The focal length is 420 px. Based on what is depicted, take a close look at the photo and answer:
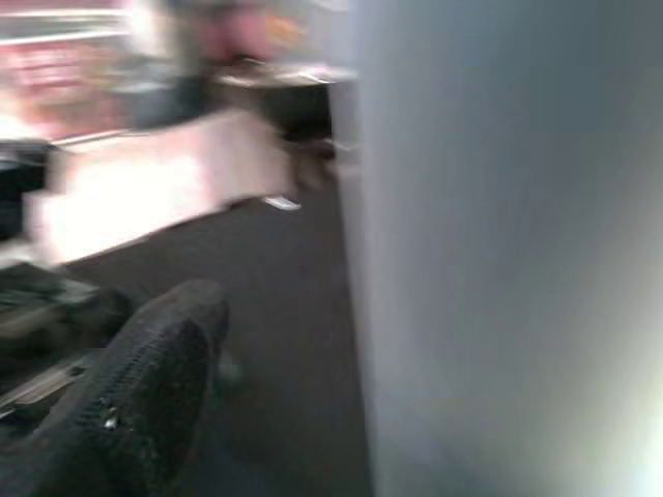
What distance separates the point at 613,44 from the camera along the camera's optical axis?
0.297 ft

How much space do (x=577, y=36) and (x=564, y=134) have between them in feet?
0.069

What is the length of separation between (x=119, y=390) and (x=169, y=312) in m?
0.020

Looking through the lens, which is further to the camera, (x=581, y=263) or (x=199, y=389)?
(x=581, y=263)

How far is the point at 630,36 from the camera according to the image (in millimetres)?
89

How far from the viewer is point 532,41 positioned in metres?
0.099

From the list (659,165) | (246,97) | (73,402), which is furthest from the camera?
(246,97)

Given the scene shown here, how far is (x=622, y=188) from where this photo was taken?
0.309 feet

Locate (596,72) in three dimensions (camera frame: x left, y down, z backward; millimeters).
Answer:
(-59, -38, -93)

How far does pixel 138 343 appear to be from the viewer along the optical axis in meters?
0.072

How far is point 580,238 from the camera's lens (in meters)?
0.101

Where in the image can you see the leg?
(508,260)

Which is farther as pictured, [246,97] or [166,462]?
[246,97]

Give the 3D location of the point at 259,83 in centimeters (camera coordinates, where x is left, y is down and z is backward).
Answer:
(12.9, -29.1, -75.8)

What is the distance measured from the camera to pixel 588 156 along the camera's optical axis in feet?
0.317

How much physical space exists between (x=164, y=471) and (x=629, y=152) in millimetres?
110

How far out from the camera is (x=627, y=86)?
0.295 ft
